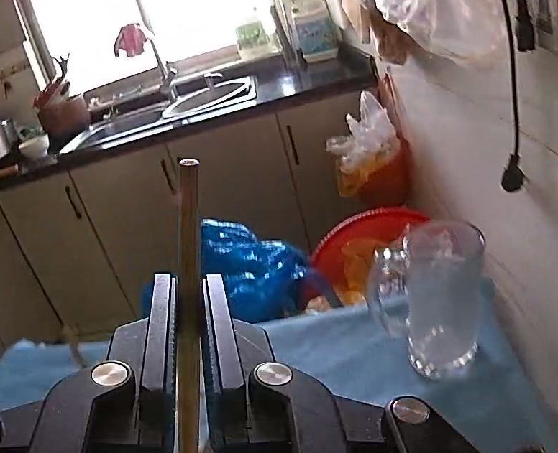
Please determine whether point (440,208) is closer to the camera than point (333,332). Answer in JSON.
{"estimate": false}
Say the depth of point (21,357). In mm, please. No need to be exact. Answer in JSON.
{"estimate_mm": 587}
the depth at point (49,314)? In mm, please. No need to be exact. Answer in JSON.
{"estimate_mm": 1661}
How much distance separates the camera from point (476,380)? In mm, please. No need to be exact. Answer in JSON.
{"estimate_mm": 419}
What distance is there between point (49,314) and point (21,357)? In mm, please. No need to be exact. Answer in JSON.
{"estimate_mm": 1222}
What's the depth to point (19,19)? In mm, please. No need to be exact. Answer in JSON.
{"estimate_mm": 1576}
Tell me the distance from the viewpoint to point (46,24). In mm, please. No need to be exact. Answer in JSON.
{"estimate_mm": 1699}
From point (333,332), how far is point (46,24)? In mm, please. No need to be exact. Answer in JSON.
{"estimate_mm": 1946}
